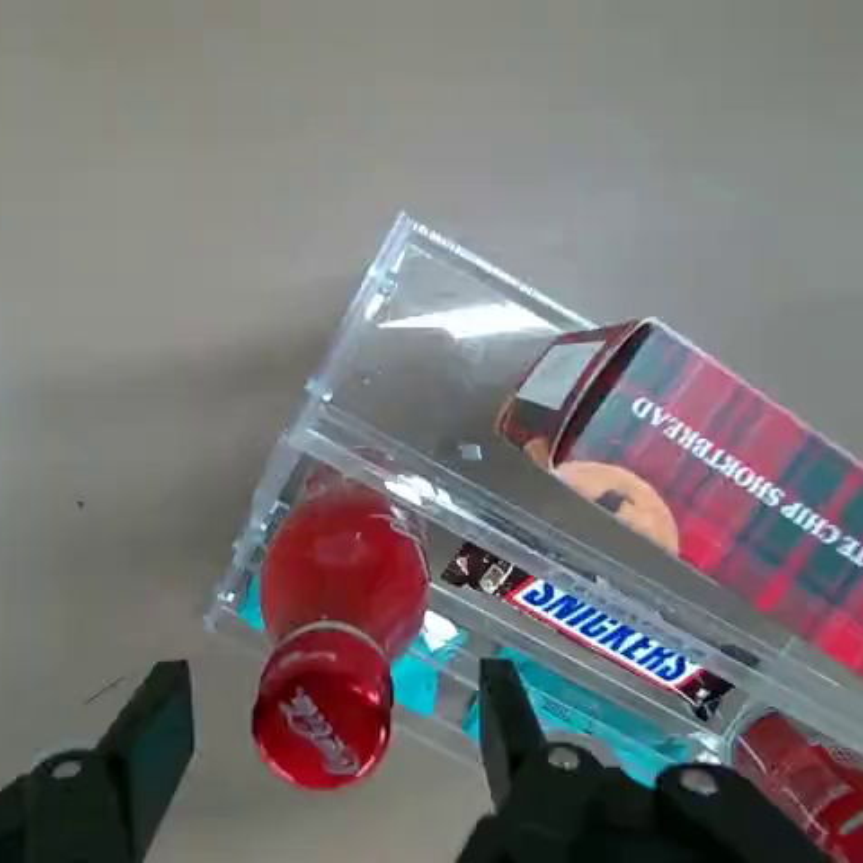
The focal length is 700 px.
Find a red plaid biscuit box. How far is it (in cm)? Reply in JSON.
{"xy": [624, 409], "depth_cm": 15.3}
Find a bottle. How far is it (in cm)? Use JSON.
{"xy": [346, 567], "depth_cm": 18.3}
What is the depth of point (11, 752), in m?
0.424
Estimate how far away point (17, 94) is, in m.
0.368
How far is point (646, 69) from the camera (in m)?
0.361
